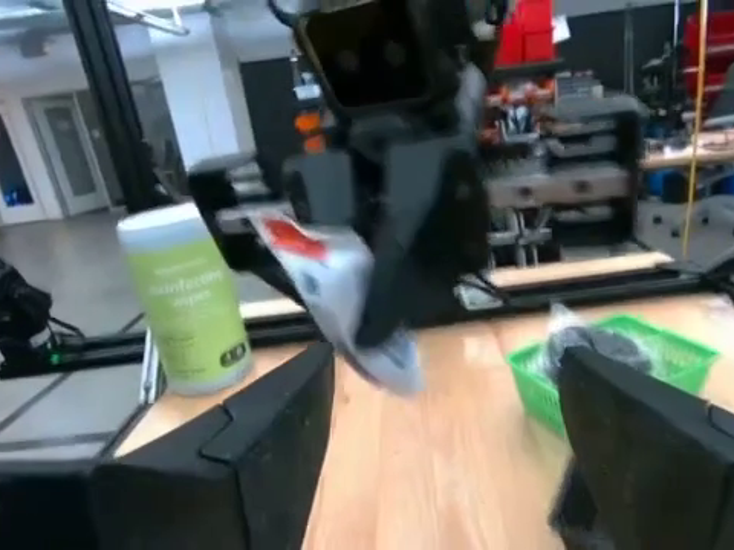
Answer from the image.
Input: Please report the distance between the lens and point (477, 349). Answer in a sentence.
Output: The depth of point (477, 349) is 0.590 m.
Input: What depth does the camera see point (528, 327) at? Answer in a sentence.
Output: Along the camera's viewing axis, point (528, 327) is 0.618 m out.
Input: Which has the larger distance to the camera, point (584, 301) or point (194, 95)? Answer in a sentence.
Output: Comparing how far point (584, 301) and point (194, 95) are from the camera, the farther is point (194, 95).
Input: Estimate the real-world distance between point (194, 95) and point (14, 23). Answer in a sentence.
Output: Taking depth into account, point (194, 95) and point (14, 23) are 1.601 m apart.
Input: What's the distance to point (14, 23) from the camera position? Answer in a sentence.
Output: Point (14, 23) lies at roughly 4.471 m from the camera.
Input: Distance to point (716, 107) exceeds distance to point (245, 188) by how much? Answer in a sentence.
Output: Measured from the camera, point (716, 107) sits behind point (245, 188) by 2.939 m.
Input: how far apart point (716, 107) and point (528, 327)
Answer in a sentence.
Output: Measured point to point, point (716, 107) and point (528, 327) are 3.529 m apart.
